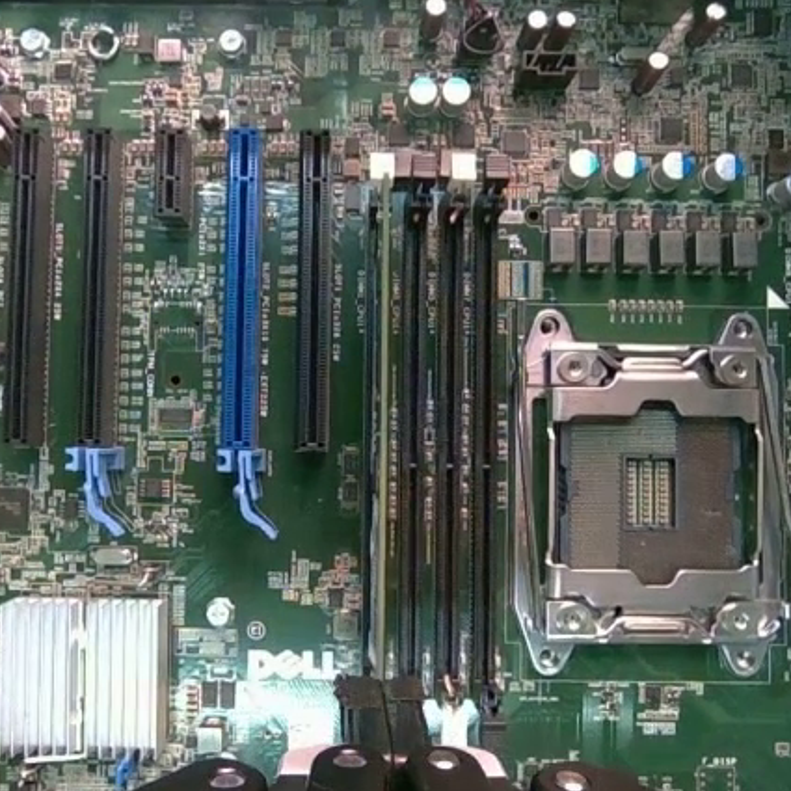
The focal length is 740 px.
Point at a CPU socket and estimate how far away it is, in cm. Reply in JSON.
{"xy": [656, 536], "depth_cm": 20.6}
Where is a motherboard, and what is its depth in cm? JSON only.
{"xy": [345, 313], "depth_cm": 21.2}
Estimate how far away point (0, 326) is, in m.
0.212
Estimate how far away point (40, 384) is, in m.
0.209
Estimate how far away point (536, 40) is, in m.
0.208
